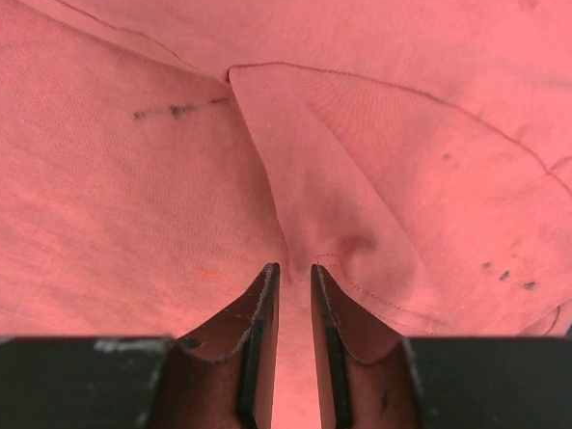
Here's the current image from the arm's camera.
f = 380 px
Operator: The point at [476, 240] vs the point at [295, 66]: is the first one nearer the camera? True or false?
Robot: false
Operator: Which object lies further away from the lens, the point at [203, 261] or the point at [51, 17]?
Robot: the point at [203, 261]
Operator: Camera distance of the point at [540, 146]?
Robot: around 182 millimetres
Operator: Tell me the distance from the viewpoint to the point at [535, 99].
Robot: around 176 millimetres
